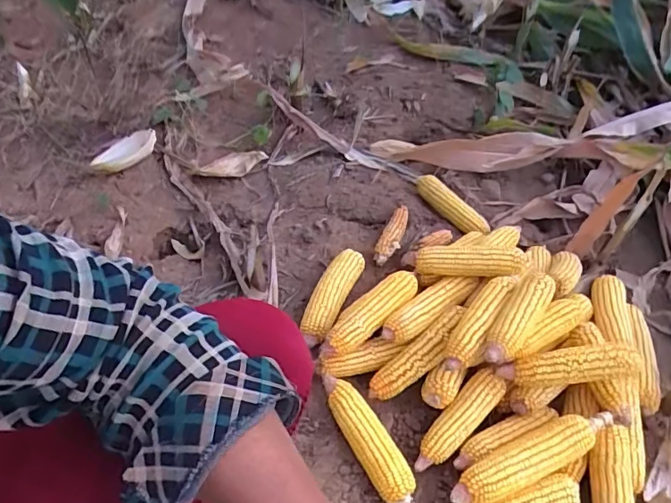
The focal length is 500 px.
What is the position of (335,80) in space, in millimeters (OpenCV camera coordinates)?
(3, -610, 1769)

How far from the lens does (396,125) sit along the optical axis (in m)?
1.37

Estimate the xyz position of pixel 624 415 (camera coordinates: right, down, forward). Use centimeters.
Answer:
(43.3, 24.6, 72.7)

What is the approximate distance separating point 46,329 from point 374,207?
0.94 meters

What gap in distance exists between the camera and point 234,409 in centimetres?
28.9

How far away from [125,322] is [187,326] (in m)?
0.04

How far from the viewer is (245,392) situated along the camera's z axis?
0.30 metres

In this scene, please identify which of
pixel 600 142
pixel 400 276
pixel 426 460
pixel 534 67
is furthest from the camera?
pixel 534 67

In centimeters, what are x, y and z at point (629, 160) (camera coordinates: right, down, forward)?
(74.1, -22.8, 122.1)

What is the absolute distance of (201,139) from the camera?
1.38m

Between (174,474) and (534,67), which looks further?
(534,67)

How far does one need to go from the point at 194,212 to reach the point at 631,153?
1.08 m

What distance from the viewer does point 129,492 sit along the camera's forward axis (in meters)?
0.29

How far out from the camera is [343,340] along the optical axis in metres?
0.78

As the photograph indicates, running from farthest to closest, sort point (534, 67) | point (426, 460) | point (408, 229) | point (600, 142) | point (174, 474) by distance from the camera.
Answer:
point (534, 67) → point (600, 142) → point (408, 229) → point (426, 460) → point (174, 474)

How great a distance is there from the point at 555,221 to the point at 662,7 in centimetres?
95.9

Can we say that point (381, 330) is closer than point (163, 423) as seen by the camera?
No

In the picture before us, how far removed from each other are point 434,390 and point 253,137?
886 millimetres

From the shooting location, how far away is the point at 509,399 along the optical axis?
77.4 centimetres

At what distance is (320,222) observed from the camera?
107.4 cm

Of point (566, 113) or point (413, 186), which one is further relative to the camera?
point (566, 113)

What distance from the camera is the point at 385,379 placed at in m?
0.77

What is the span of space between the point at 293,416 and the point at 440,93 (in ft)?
4.96
